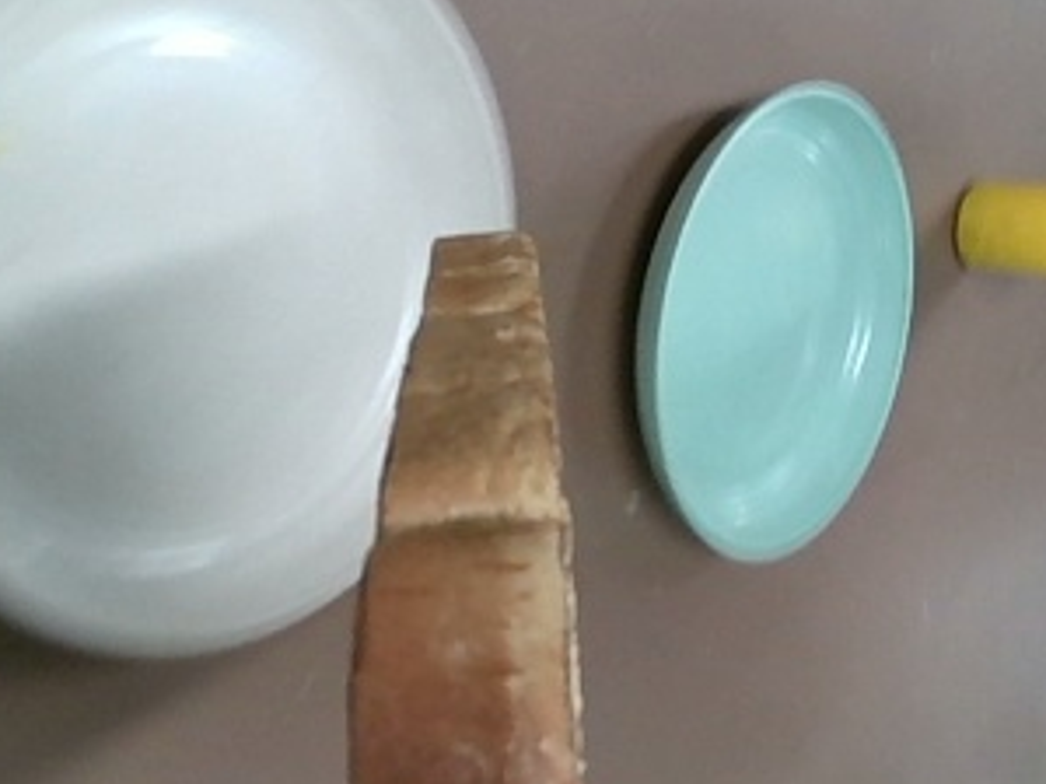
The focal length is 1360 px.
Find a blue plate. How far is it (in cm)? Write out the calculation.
Position in the image: (771, 323)
Edges: (734, 558), (813, 82)
Apparent size = √((813 − 734)² + (558 − 82)²) = 483 px
Actual size ≈ 20.0 cm
Distance = focal length × actual size / apparent size = 1360 × 20.0 / 483 = 56.3 cm
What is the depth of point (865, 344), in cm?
63.8
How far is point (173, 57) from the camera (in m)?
0.347
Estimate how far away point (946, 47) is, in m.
0.694
